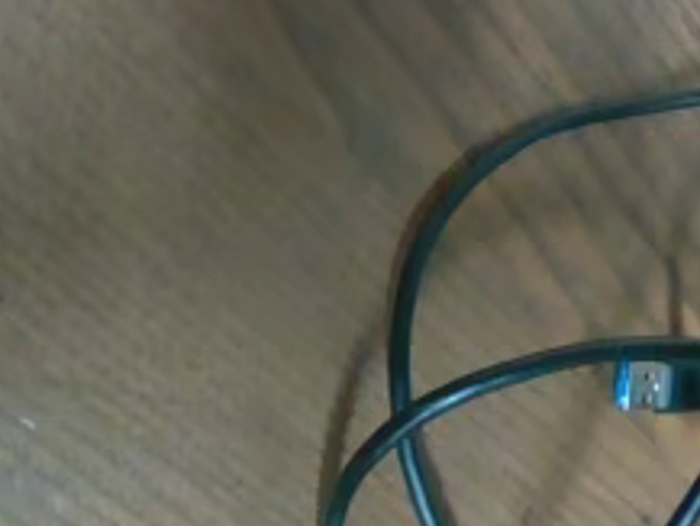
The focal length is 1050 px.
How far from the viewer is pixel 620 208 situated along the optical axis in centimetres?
26.1

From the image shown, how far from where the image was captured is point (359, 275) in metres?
0.231

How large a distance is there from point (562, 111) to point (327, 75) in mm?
62

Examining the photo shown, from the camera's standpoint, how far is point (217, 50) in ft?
0.713

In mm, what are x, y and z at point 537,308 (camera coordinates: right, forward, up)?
(46, 250, -11)

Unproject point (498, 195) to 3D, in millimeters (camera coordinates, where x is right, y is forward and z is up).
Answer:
(35, 245, 16)

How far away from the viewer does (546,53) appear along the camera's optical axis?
0.824 ft

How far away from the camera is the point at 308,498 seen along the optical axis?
226 mm

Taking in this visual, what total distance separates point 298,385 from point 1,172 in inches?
2.84

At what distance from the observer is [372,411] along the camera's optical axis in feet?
0.761

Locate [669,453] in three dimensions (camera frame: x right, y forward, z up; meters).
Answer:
(0.085, 0.268, -0.050)

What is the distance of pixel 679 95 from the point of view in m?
0.268

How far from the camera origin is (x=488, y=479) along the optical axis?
245 millimetres

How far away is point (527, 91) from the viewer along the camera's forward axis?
0.249 metres

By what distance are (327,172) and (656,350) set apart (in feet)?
0.314

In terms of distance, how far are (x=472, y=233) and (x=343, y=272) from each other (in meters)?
0.034

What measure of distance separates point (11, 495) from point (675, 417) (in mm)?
164

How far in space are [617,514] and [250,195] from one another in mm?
125
